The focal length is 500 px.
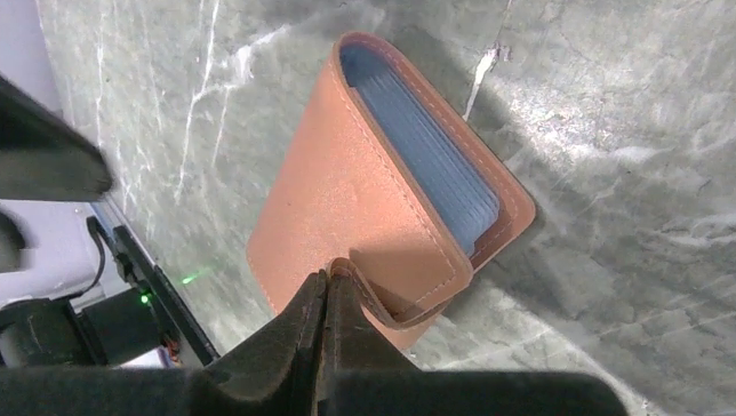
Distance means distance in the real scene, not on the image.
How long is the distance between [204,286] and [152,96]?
0.461 feet

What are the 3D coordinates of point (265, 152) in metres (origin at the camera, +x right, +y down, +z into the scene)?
(-0.047, -0.025, 0.225)

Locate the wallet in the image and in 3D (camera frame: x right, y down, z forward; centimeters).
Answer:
(346, 213), at (-0.6, 0.2, 14.6)

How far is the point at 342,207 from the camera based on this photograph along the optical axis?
0.482 ft

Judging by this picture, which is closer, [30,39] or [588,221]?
[588,221]

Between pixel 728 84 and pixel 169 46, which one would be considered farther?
pixel 169 46

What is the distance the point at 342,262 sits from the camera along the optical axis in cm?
15.1

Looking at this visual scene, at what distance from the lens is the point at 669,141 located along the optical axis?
3.97 inches

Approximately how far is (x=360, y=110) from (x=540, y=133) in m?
0.046

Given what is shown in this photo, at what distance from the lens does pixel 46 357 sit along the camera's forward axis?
371 millimetres

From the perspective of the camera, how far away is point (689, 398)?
0.114 meters

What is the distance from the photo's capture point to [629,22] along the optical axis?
0.099 meters

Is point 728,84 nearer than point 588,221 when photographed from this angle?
Yes

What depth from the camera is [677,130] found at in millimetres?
99

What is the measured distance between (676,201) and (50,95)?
2.101ft

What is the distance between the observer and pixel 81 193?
0.457 feet

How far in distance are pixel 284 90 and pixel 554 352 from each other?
5.34 inches

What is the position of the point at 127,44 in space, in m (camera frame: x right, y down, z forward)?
(-0.156, -0.106, 0.316)
